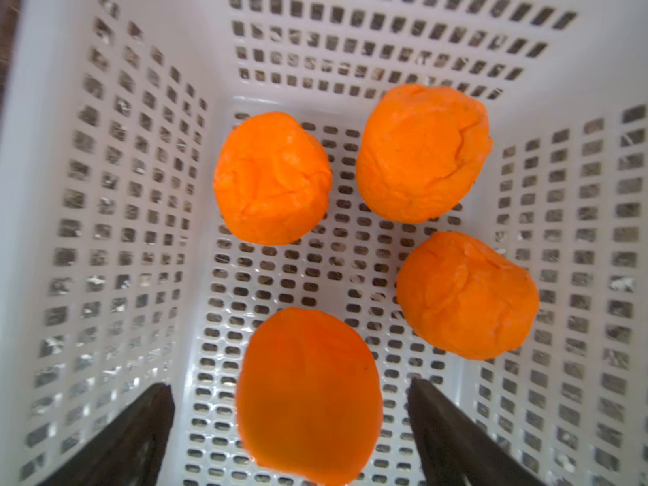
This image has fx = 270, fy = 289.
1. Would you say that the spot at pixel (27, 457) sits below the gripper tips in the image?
Yes.
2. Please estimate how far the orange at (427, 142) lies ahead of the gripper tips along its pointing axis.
Approx. 2.7 in.
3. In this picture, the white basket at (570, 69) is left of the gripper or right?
Right, no doubt.
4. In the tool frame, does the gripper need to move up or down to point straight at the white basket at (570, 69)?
Move the gripper up.
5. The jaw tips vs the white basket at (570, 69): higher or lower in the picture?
The jaw tips are lower in the picture.
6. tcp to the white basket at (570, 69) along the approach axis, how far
3.9 in or so.
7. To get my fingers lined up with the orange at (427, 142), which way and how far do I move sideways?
Estimate: 2.4 in right.
